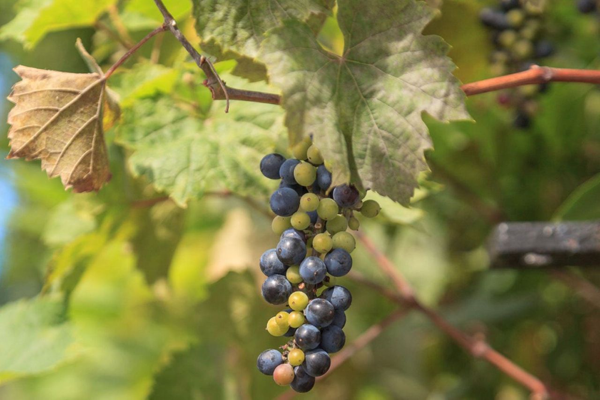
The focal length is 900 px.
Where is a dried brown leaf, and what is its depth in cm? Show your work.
Pixel: (60, 125)
Edges: (33, 68), (93, 190)
Size in the image = √((93 - 33)² + (190 - 68)²) = 136 px
True size ≈ 6.0 cm
Depth = focal length · true size / size in the image = 900 · 6.0 / 136 = 39.7 cm
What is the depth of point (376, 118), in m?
0.38
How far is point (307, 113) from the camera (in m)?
0.36
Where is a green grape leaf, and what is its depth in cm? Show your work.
Pixel: (199, 147)
Edges: (116, 138), (271, 151)
Size in the image = √((271 - 116)² + (151 - 138)²) = 156 px
True size ≈ 8.2 cm
Depth = focal length · true size / size in the image = 900 · 8.2 / 156 = 47.3 cm
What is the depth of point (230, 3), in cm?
38.5
